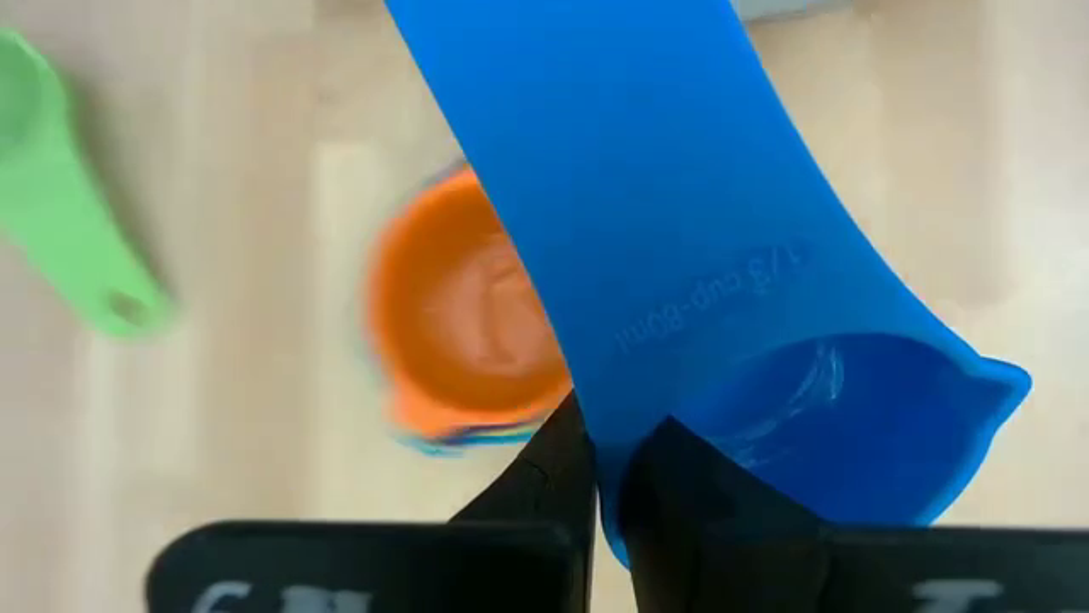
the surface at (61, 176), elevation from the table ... 1.8 cm
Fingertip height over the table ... 10.9 cm
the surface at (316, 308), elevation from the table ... 0.0 cm
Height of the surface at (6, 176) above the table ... 2.0 cm
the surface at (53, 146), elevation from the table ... 2.0 cm
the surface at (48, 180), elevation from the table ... 1.9 cm
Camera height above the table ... 22.0 cm
